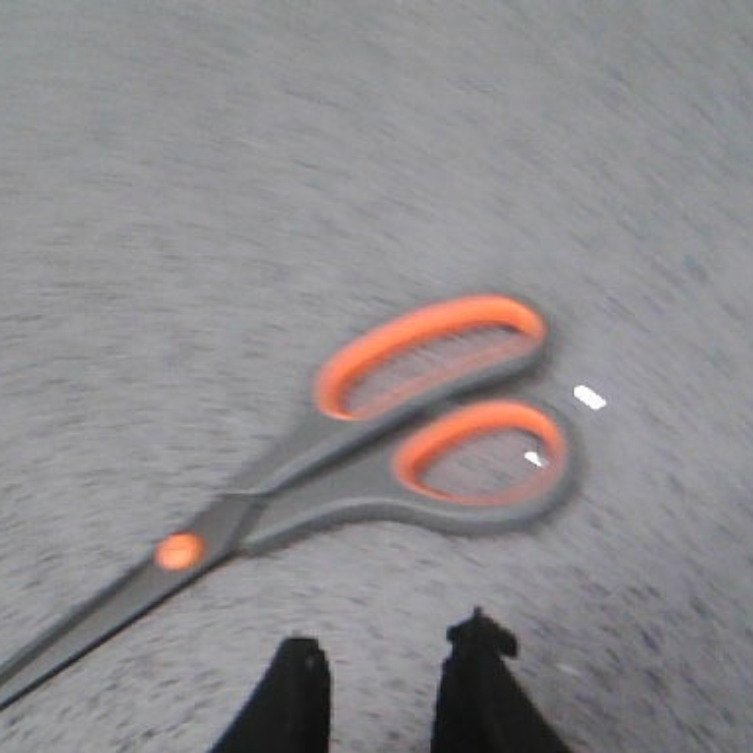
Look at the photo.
Q: lateral delta fingertips to the flat-lying scissors at (327,482)
A: It's 1.3 cm left.
Q: Tell me how much farther the gripper must advance to line up with the flat-lying scissors at (327,482).
A: Approximately 14.6 cm.
